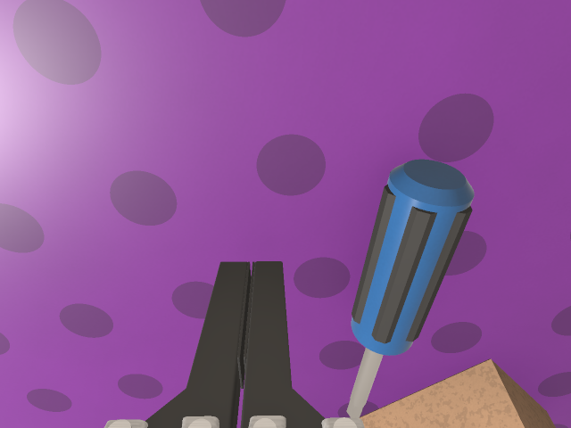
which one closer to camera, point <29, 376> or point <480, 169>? point <480, 169>
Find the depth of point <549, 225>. approximately 128 millimeters
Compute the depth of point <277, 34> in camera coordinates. approximately 95 millimeters
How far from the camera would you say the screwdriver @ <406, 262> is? approximately 106 millimeters
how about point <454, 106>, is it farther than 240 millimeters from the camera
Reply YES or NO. NO
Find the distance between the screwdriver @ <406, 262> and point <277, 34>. approximately 67 millimeters
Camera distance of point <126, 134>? approximately 109 millimeters
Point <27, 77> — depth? approximately 100 millimeters
